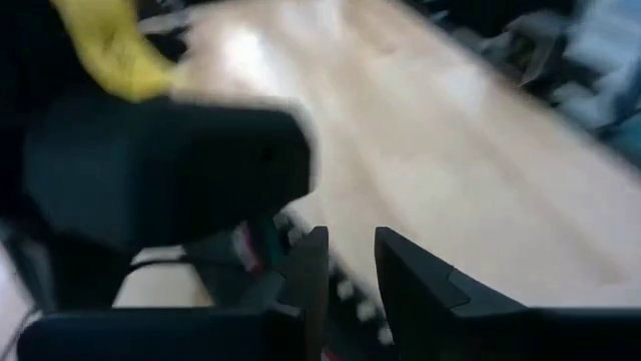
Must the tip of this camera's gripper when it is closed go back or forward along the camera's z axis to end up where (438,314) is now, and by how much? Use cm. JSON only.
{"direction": "back", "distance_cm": 5.0}

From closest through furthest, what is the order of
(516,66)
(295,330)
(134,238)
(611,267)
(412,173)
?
(295,330)
(134,238)
(611,267)
(412,173)
(516,66)

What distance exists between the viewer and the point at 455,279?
0.068 meters

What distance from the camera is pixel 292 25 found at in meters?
0.462

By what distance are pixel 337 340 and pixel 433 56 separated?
323 millimetres

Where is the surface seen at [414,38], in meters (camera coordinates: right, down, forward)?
(0.114, -0.181, 0.404)

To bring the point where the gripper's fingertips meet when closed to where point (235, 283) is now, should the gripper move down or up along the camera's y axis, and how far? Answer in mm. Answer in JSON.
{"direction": "down", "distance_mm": 42}

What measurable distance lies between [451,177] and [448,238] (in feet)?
0.176

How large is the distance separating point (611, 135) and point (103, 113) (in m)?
0.331

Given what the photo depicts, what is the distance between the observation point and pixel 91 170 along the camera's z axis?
6.7 cm

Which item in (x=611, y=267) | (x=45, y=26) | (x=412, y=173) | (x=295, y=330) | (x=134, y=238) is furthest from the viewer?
(x=412, y=173)

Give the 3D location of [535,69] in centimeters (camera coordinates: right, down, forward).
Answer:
(17.8, -9.5, 26.9)

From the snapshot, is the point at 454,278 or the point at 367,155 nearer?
the point at 454,278

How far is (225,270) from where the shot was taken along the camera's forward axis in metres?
0.204

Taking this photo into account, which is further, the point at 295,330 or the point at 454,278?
the point at 454,278

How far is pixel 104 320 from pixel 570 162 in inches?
11.54

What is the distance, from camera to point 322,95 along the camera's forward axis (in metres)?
0.330

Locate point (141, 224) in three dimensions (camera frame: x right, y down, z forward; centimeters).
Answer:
(-3.6, 0.8, 6.4)

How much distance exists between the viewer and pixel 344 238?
212 mm

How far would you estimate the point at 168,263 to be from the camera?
211 mm

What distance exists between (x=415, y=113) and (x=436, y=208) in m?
0.110

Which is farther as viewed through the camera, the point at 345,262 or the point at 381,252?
the point at 345,262

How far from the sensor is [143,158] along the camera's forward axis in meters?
0.062

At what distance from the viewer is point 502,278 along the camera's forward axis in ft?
0.608

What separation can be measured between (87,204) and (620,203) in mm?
286

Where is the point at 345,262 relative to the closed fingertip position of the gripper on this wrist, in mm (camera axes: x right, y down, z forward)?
(3, 29, 90)

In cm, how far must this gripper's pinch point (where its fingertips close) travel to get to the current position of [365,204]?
12.2
